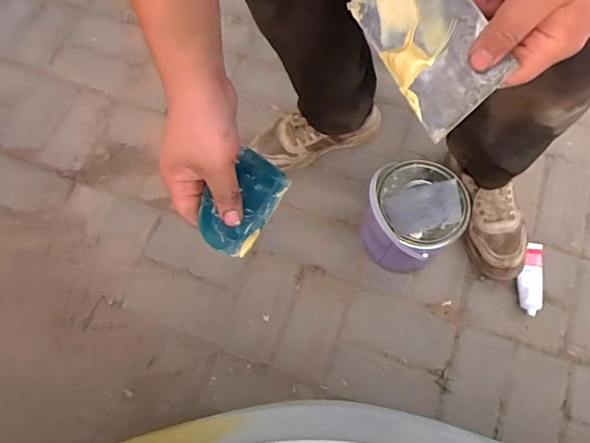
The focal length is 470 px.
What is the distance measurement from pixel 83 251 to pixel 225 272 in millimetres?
290

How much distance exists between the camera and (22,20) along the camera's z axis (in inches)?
42.46

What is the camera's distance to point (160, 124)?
1.020 metres

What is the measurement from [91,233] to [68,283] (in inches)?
4.07

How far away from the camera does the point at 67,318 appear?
2.853 feet

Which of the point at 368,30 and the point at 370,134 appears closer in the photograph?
the point at 368,30

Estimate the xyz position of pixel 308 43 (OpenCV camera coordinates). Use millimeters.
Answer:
(18, -237, 622)

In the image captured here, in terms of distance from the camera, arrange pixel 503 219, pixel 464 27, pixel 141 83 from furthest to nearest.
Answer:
pixel 141 83 → pixel 503 219 → pixel 464 27

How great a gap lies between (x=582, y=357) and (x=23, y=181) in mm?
1109

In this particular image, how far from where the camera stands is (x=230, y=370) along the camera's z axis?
0.826 meters

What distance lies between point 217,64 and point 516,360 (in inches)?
29.44

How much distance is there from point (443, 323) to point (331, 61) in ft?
1.649

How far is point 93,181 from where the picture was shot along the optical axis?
94.1 cm

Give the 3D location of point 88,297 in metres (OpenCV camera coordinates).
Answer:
(-0.393, 0.145, 0.887)

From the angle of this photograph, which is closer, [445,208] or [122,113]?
[445,208]

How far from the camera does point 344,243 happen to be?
2.942ft

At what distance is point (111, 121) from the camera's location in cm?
99.1

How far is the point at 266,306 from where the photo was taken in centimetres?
86.1

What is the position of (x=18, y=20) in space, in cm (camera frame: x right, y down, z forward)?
(-63.7, -46.3, 107.5)

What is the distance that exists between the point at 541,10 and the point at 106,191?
845mm

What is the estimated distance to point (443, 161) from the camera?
96.6cm

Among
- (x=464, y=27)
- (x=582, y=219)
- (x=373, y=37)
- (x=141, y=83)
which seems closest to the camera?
(x=464, y=27)

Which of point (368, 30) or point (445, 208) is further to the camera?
point (445, 208)
